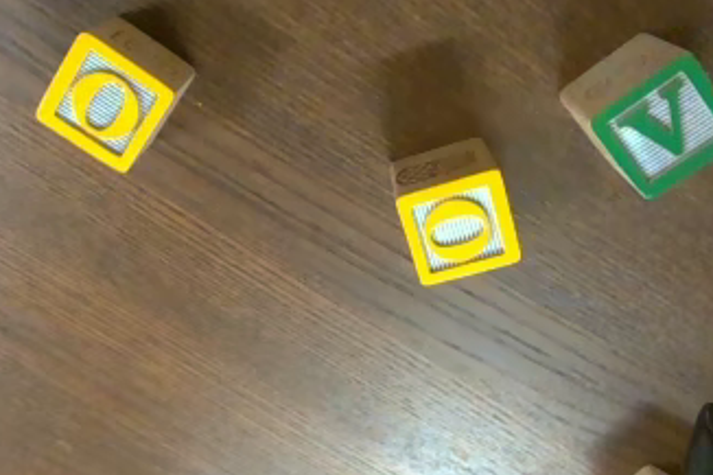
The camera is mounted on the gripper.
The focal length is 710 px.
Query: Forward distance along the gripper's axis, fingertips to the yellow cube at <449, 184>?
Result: 4.4 in
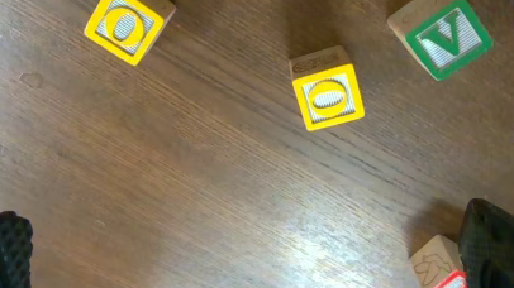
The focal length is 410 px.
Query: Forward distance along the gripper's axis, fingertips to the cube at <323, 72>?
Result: 4.4 in
